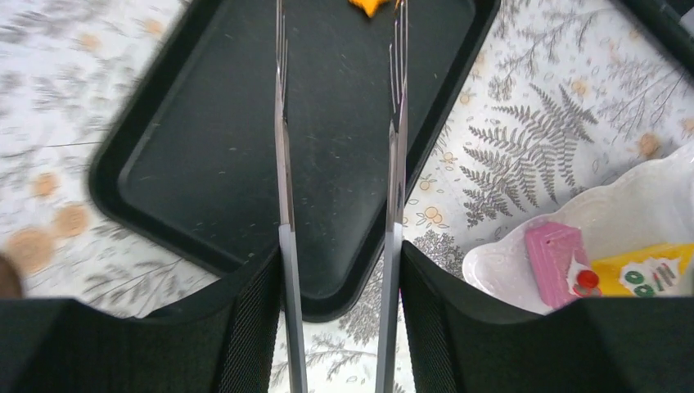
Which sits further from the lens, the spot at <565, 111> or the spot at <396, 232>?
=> spot at <565, 111>
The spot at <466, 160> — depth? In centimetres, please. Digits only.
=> 31.2
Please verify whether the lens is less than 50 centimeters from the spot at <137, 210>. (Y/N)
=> Y
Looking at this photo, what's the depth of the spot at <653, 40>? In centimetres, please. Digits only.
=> 33.0
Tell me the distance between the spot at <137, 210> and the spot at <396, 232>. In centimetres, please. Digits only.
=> 25.3
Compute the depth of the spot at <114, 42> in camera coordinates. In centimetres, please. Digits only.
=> 31.5
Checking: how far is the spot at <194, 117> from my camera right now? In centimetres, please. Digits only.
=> 30.8
